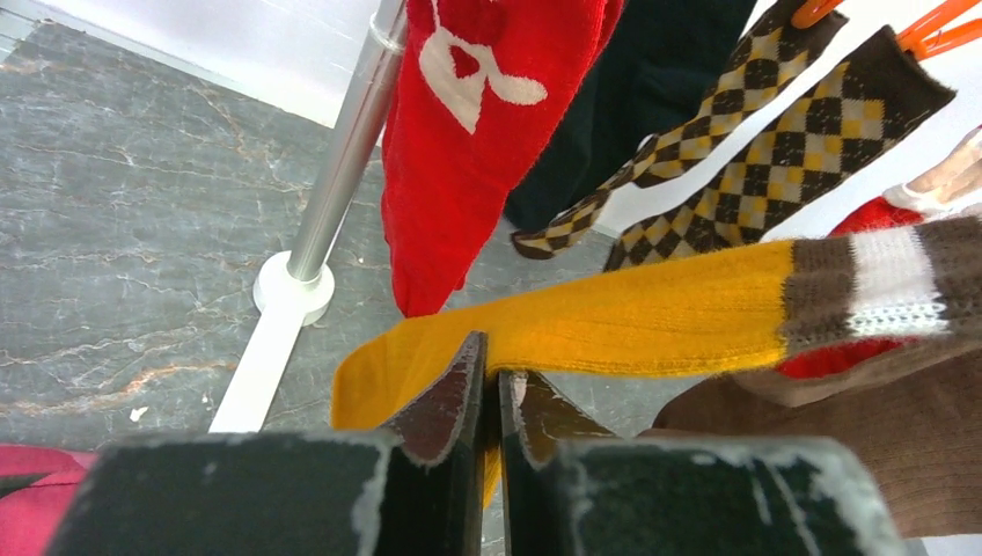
Moving straight along its axis, the tool tip reaches the level of the sock seen at 499,57 after 0.06 metres.
Only counting the approach direction, the orange clip seen at 925,46 is forward of the fingertip plane by 0.20 metres.
Laterally, the orange clip seen at 925,46 lies away from the gripper tips by 0.25 metres right.
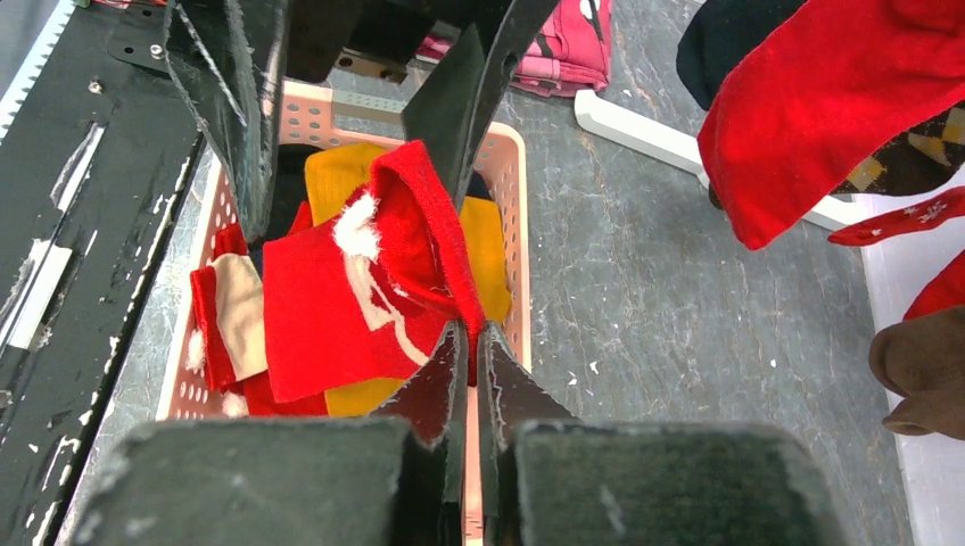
Moving straight along its axis, the tool tip reaches the level of the red sock seen at 856,71 after 0.10 metres.
Laterally, the red sock seen at 856,71 lies away from the gripper tips by 0.15 metres right.
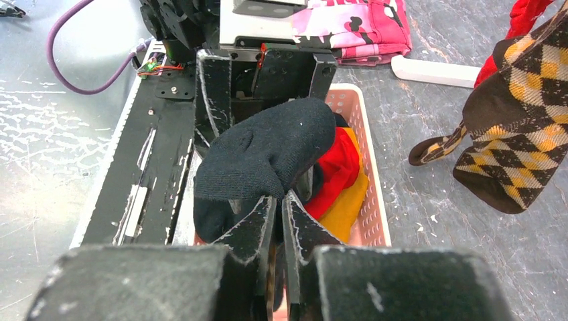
Moving straight along its axis, the tool tip reaches the level of the red sock seen at 523,15 after 0.22 metres.
Laterally, the red sock seen at 523,15 lies away from the gripper tips by 0.25 metres right.
